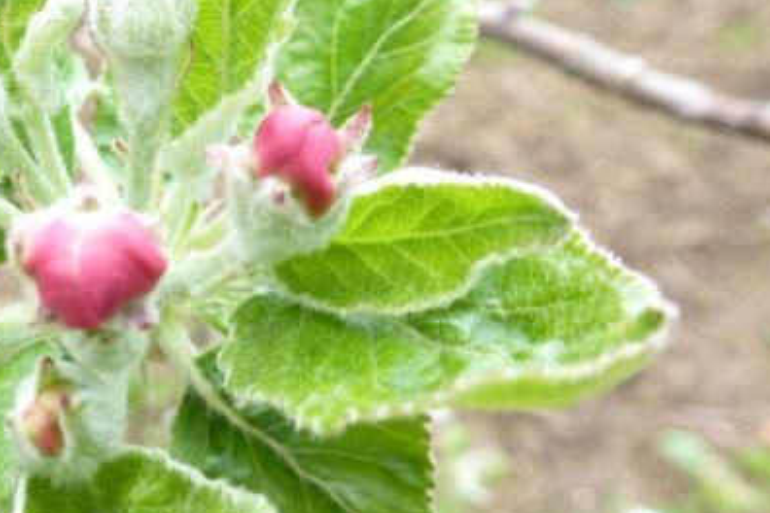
Is pixel (376,226) or is pixel (356,20) the farther one from the camera? Pixel (356,20).
What is the distance between the camera and the green leaf near (454,342)? 0.142 m.
How far are the green leaf near (454,342) and pixel (376,226) from each other? 0.011 m.
At what distance from the camera does pixel (564,280) appear? 0.142 m.
Work out how far pixel (59,506) is from the camera's viewpoint. 0.146 m.
